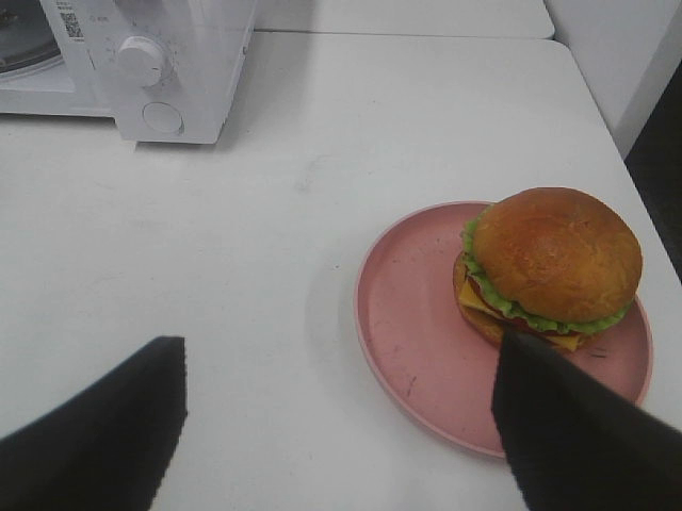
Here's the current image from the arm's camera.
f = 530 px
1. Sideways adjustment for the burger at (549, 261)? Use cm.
For the burger at (549, 261): 12.9 centimeters right.
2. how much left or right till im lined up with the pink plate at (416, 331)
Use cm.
Should be 6.0 centimeters right.
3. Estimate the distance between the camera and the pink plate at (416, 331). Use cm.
The camera is 39.2 centimeters from the pink plate at (416, 331).
